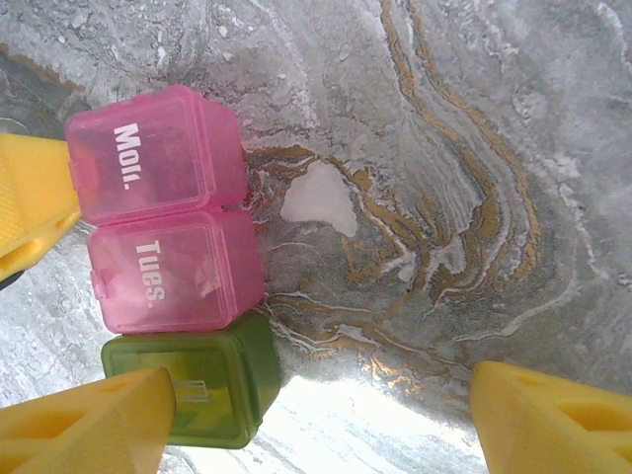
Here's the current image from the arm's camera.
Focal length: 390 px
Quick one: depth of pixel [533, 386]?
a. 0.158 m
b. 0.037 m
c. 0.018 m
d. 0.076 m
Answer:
d
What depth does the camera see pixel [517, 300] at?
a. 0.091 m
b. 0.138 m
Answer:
a
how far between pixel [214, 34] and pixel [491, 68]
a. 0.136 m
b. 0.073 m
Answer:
b
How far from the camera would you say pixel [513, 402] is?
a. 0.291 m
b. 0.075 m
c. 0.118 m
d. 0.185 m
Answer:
b
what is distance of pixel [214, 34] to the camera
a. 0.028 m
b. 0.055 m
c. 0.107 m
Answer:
c
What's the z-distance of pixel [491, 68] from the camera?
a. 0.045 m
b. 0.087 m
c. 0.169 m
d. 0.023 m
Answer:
b
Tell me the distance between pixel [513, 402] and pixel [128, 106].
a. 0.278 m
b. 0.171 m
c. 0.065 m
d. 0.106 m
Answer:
d
